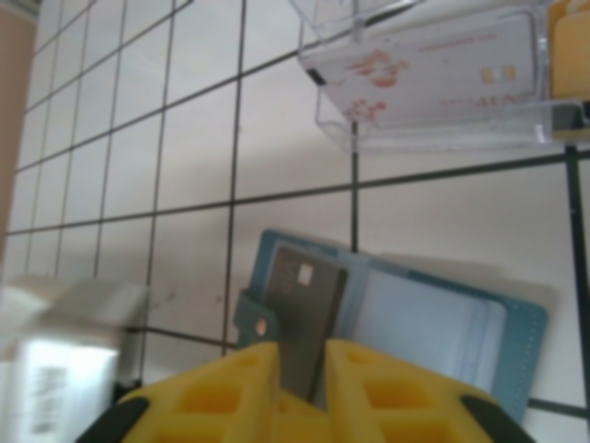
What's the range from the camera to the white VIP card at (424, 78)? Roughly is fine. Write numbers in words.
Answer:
Fifteen centimetres.
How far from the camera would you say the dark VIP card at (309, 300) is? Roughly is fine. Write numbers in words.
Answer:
Twenty centimetres.
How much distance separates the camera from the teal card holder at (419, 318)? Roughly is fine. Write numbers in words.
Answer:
Sixteen centimetres.
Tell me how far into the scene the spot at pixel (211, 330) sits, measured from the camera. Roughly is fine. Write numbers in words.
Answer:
Twenty-six centimetres.
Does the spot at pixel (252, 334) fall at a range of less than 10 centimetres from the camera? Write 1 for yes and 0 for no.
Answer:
0
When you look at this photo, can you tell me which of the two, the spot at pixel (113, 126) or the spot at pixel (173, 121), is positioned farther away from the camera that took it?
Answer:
The spot at pixel (113, 126).
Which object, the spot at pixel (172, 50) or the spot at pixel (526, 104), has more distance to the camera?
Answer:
The spot at pixel (172, 50).
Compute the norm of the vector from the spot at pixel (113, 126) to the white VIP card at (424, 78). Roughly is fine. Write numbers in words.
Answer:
Thirty-five centimetres.
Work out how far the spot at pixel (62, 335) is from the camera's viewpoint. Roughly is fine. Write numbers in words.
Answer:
Ten centimetres.
